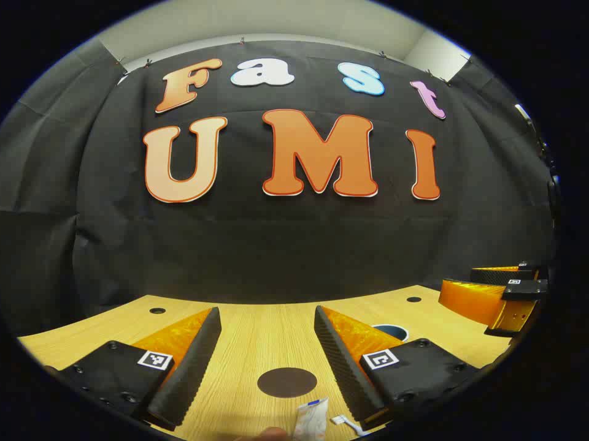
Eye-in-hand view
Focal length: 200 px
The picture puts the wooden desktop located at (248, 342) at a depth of 0.351 meters.
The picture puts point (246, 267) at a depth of 0.495 meters.
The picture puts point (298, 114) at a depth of 0.494 meters.
